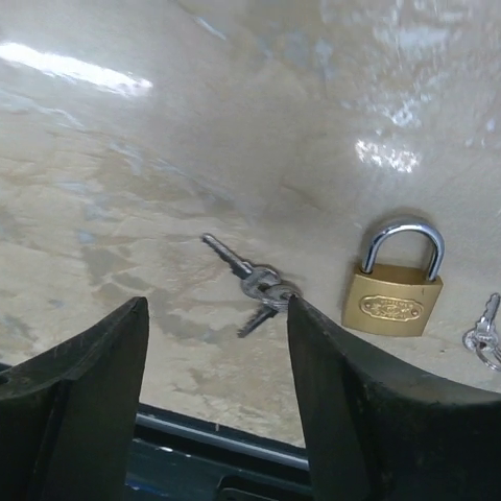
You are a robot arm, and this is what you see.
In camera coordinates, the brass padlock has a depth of 18 cm.
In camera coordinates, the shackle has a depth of 16 cm.
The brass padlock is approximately 4 cm in width.
